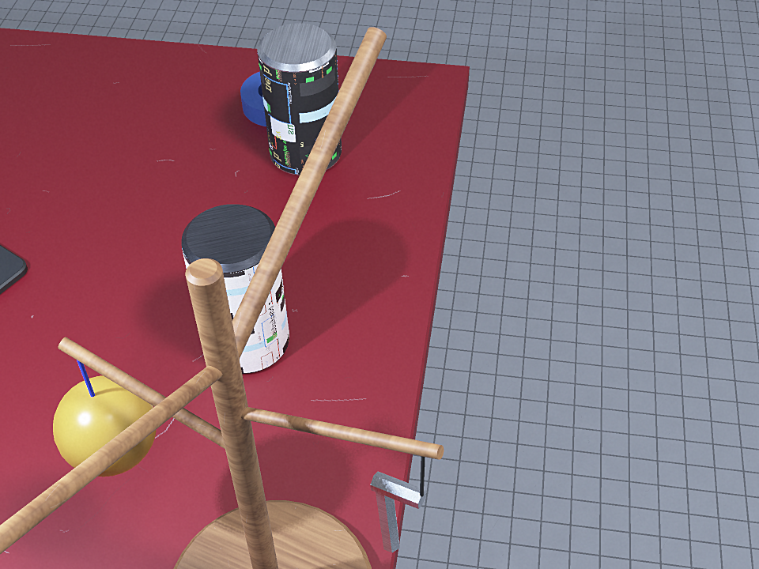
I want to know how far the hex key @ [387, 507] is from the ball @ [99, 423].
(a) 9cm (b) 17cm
(b) 17cm
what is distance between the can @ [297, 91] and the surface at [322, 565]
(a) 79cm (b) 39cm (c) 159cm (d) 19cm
(b) 39cm
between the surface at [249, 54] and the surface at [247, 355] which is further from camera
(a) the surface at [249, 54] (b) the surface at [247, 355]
(a) the surface at [249, 54]
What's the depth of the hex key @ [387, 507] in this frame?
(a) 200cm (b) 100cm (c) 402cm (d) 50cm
(d) 50cm
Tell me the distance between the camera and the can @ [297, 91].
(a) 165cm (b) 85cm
(b) 85cm
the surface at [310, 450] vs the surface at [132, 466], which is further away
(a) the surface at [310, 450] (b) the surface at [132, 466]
(a) the surface at [310, 450]
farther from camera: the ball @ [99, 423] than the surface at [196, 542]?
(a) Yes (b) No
(b) No
